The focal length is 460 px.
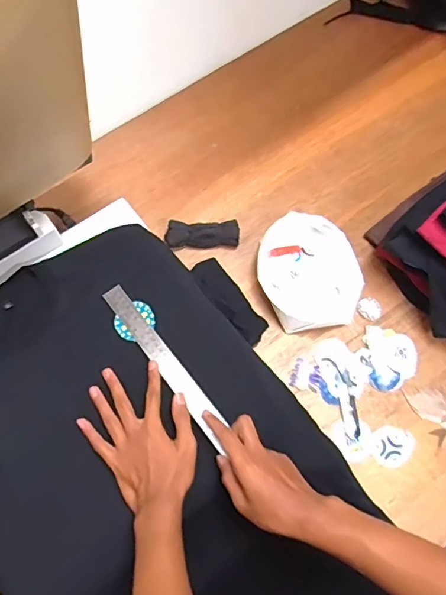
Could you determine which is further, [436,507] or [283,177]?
[283,177]

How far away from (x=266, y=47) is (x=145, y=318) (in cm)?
69.7

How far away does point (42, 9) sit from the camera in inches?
14.85

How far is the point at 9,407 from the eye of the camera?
624mm

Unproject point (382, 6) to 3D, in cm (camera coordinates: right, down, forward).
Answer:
(34.9, -63.6, 100.2)

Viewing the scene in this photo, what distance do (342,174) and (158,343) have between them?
501 millimetres

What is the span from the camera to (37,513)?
601 mm

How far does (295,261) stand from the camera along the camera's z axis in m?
0.799

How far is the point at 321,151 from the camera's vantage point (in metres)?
0.883

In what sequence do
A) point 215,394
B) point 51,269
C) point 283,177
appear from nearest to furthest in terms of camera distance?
point 215,394, point 51,269, point 283,177

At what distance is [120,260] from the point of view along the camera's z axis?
0.674 metres

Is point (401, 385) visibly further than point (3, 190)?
Yes

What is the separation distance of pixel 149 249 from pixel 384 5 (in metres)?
0.800

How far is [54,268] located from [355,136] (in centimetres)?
62.4

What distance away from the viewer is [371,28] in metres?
0.988

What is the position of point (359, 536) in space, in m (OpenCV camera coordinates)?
(0.135, 0.235, 0.450)

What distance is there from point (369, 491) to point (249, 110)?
726 millimetres

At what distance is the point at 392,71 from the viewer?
0.953 m

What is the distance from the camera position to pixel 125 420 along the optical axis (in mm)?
585

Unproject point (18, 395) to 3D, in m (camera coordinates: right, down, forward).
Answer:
(-0.282, 0.135, 0.629)

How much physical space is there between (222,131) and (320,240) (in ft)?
1.007

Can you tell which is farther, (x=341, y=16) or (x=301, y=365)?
(x=341, y=16)

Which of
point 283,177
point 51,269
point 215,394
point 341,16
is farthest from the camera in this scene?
point 341,16
